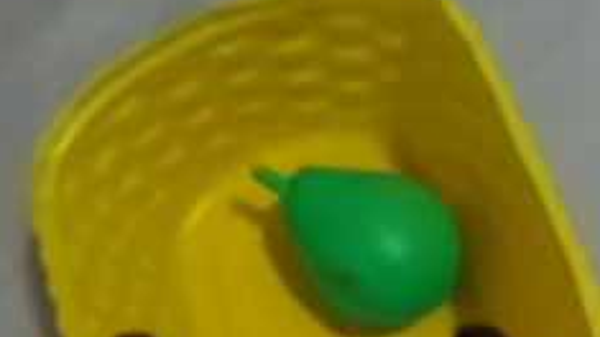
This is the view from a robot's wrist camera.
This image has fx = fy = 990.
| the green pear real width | 8 cm |
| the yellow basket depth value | 37 cm |
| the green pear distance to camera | 43 cm |
